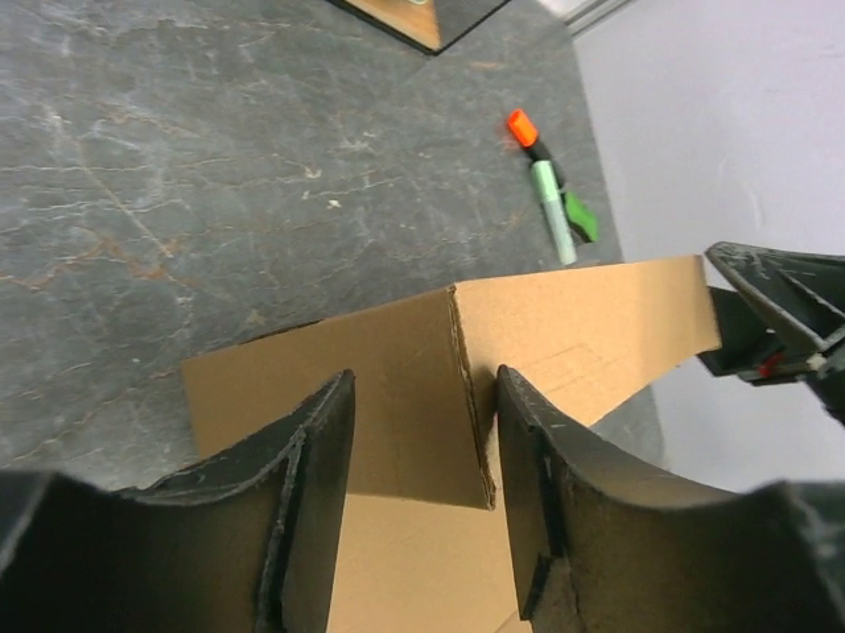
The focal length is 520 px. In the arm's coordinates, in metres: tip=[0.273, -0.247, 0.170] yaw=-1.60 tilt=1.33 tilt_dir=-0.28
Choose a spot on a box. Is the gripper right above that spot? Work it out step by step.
Box: at (590, 335)
Spot straight below the gripper: (424, 382)
Error right in the picture ~ 0.079 m
Error up in the picture ~ 0.029 m
Picture right, in the arm's axes = (cos(yaw), sin(yaw)) = (cos(-1.60), sin(-1.60)) = (-0.029, -1.000)
Picture up, in the arm's axes = (-sin(yaw), cos(yaw)) = (1.000, -0.029)
Move = error right * picture right + error up * picture up = 0.079 * (-0.029, -1.000) + 0.029 * (1.000, -0.029) = (0.027, -0.080) m
Target = tip + move = (0.273, -0.247) + (0.027, -0.080) = (0.300, -0.327) m
Length of the move = sqrt(0.027**2 + (-0.080)**2) = 0.084 m
Lined up (within 0.02 m)? 0.084 >= 0.02, so no
